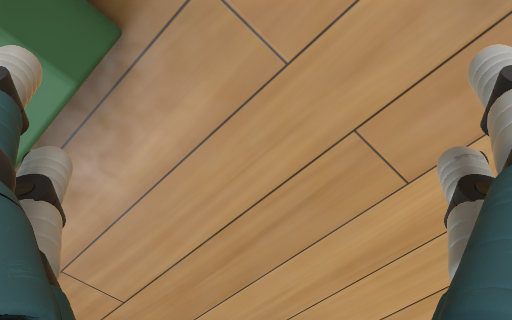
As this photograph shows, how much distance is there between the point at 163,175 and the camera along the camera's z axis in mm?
395

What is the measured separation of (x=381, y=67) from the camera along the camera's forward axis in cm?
32.9

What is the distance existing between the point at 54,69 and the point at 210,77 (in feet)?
0.439

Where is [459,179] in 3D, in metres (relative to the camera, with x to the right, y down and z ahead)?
(0.064, 0.006, 0.125)

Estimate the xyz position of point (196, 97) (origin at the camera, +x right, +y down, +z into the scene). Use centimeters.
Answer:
(-5.1, -5.4, 34.5)

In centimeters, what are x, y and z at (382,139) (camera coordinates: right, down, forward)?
(11.7, -1.9, 37.0)

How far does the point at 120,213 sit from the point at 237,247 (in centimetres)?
13.4

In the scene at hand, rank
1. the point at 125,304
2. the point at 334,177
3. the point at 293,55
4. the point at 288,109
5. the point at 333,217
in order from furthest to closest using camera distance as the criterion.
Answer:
the point at 125,304 → the point at 333,217 → the point at 334,177 → the point at 288,109 → the point at 293,55

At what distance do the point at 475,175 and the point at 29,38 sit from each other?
0.757 ft

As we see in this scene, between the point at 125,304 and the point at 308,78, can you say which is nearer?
the point at 308,78

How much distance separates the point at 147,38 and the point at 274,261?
0.288 m

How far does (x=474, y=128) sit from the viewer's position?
0.364m

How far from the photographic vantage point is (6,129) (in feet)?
0.292

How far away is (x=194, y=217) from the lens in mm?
429

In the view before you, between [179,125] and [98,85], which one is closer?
[98,85]

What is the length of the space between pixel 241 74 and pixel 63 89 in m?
0.145

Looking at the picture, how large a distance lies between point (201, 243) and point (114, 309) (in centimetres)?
17.9

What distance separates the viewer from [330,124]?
0.361 m

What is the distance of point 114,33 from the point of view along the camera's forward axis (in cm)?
29.6

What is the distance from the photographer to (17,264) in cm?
5.5

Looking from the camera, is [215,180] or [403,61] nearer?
[403,61]

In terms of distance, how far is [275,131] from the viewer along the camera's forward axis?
365 mm

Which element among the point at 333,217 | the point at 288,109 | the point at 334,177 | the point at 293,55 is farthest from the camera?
the point at 333,217
